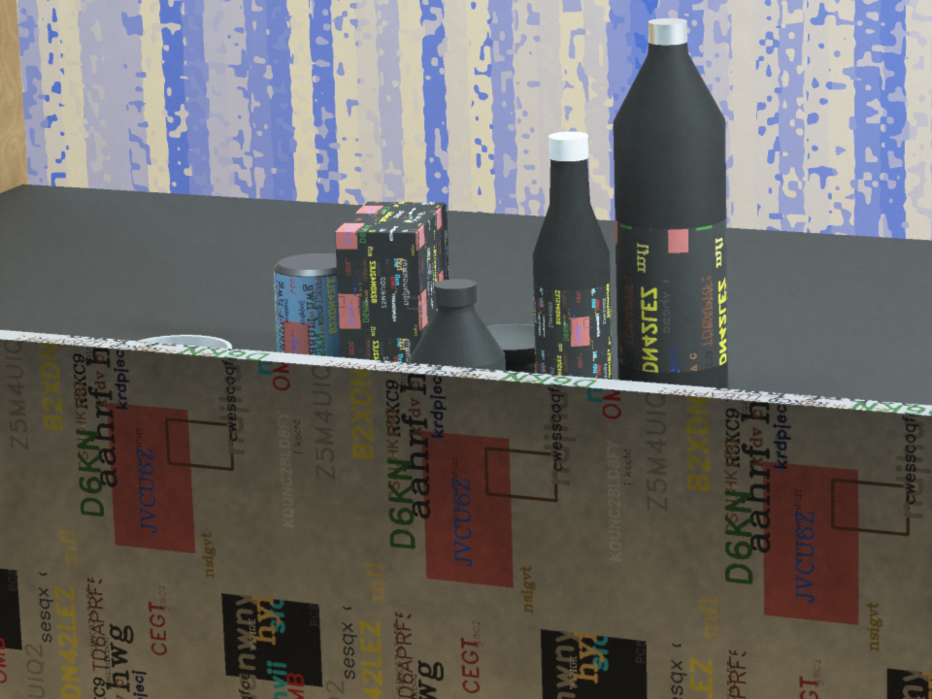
the bottle near (572, 272) distance from the spot at (247, 525): 0.56 m.
the spot at (321, 243)/the bottle near (572, 272) farther from lens: The spot at (321, 243).
the spot at (580, 632) depth: 2.03 m.
the spot at (648, 244) z-depth: 2.62 m.
depth order the spot at (247, 525) vs the spot at (429, 77) - farther: The spot at (429, 77).
the spot at (404, 661) observed depth: 2.08 m.
point-to-point distance the spot at (538, 329)–the spot at (429, 77): 2.65 m.
